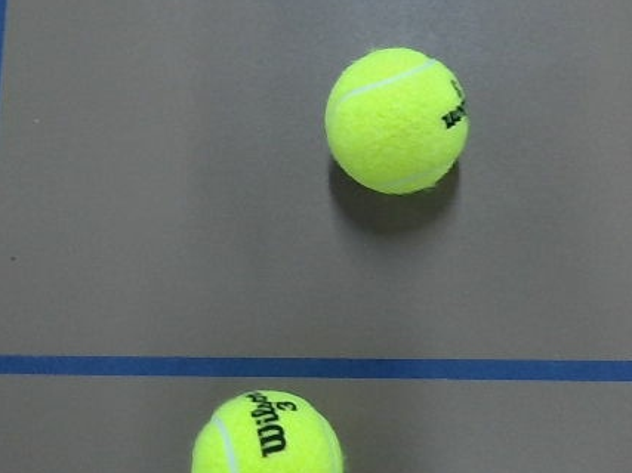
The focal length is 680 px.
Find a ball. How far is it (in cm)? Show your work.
Position in the image: (267, 464)
Endpoints: (191, 469), (342, 469)
Apparent size = 342 - 191 = 151 px
Real size ~ 6.7 cm
Depth = focal length * real size / apparent size = 680 * 6.7 / 151 = 30.2 cm
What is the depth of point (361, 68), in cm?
31.2
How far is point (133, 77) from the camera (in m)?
0.38
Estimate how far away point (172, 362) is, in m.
0.36
